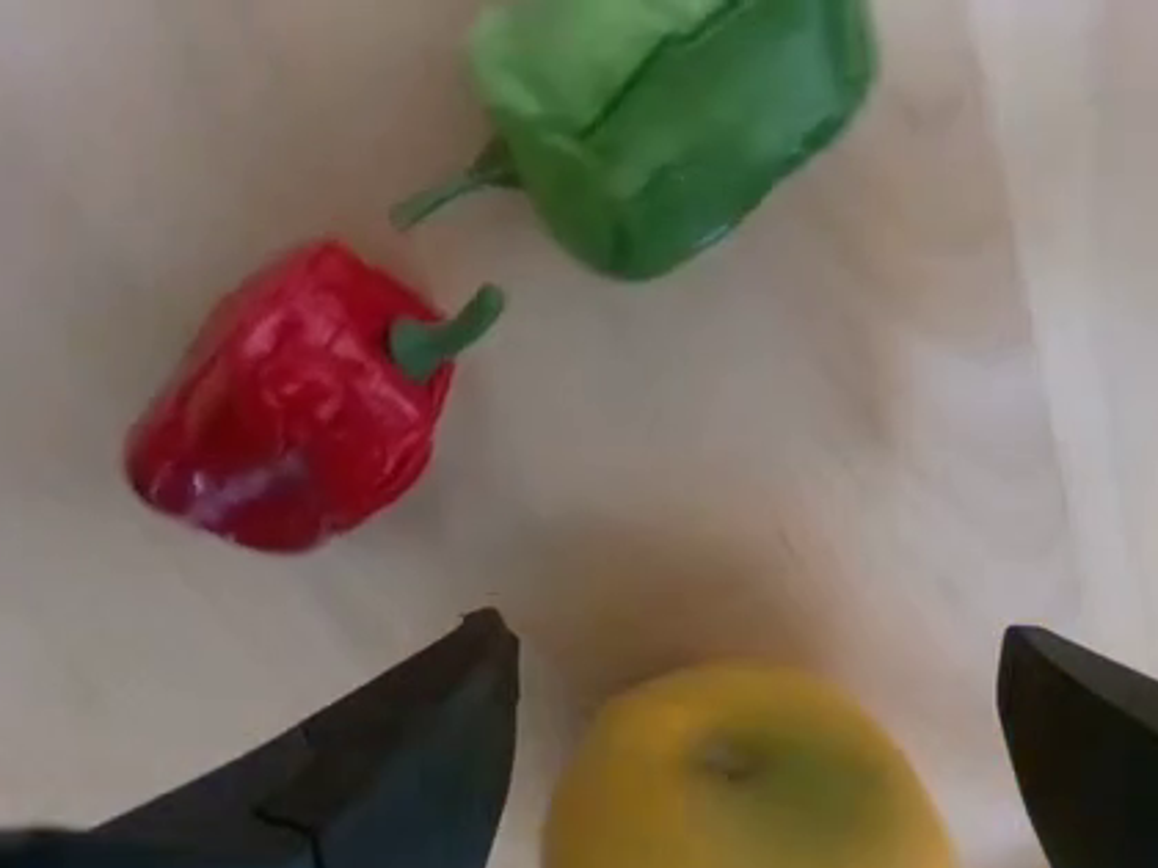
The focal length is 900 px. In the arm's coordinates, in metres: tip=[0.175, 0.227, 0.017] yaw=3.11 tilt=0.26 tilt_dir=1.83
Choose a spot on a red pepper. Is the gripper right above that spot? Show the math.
Red pepper: pixel (296, 400)
Spot straight below the gripper: (756, 555)
Error right in the picture ≈ -0.046 m
Error up in the picture ≈ 0.038 m
Picture right, in the arm's axes = (cos(yaw), sin(yaw)) = (cos(3.11), sin(3.11)) = (-1.000, 0.032)
Picture up, in the arm's axes = (-sin(yaw), cos(yaw)) = (-0.032, -1.000)
Move = error right · picture right + error up · picture up = -0.046 · (-1.000, 0.032) + 0.038 · (-0.032, -1.000) = (0.045, -0.039) m
New position = tip + move = (0.175, 0.227) + (0.045, -0.039) = (0.220, 0.188) m
Distance to move = √(0.045² + (-0.039)²) = 0.060 m
Lined up (within 0.02 m)? 0.060 ≥ 0.02, so no
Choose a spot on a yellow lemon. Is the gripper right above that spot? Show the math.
Yellow lemon: pixel (751, 844)
Spot straight below the gripper: (756, 555)
Error right in the picture ≈ -0.004 m
Error up in the picture ≈ -0.017 m
Picture right, in the arm's axes = (cos(yaw), sin(yaw)) = (cos(3.11), sin(3.11)) = (-1.000, 0.032)
Picture up, in the arm's axes = (-sin(yaw), cos(yaw)) = (-0.032, -1.000)
Move = error right · picture right + error up · picture up = -0.004 · (-1.000, 0.032) + (-0.017) · (-0.032, -1.000) = (0.005, 0.017) m
New position = tip + move = (0.175, 0.227) + (0.005, 0.017) = (0.180, 0.244) m
Distance to move = √(0.005² + 0.017²) = 0.018 m
Lined up (within 0.02 m)? 0.018 < 0.02, so yes
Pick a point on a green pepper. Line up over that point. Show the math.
Green pepper: pixel (671, 100)
Spot straight below the gripper: (756, 555)
Error right in the picture ≈ -0.012 m
Error up in the picture ≈ 0.062 m
Picture right, in the arm's axes = (cos(yaw), sin(yaw)) = (cos(3.11), sin(3.11)) = (-1.000, 0.032)
Picture up, in the arm's axes = (-sin(yaw), cos(yaw)) = (-0.032, -1.000)
Move = error right · picture right + error up · picture up = -0.012 · (-1.000, 0.032) + 0.062 · (-0.032, -1.000) = (0.010, -0.062) m
New position = tip + move = (0.175, 0.227) + (0.010, -0.062) = (0.185, 0.165) m
Distance to move = √(0.010² + (-0.062)²) = 0.063 m
Lined up to begin with (within 0.02 m)? 0.063 ≥ 0.02, so no
